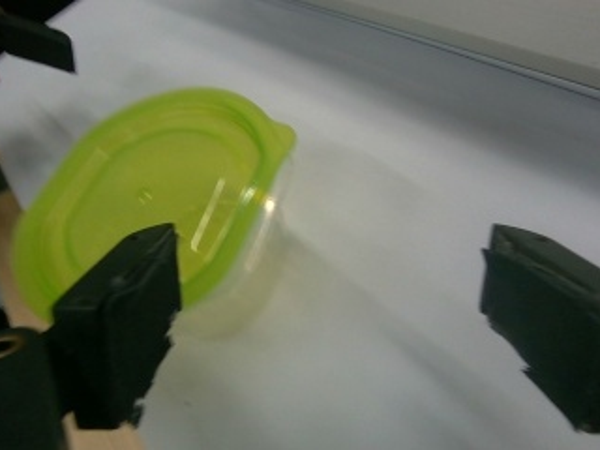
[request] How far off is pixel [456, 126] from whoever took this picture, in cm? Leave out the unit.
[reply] 19.8
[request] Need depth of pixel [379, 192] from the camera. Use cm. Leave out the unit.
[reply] 19.3
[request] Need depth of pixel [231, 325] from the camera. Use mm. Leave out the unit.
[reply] 180
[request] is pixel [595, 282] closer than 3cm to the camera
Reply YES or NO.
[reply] NO
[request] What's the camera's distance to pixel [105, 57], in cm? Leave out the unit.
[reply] 34.5
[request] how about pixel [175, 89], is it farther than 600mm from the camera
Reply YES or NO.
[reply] NO
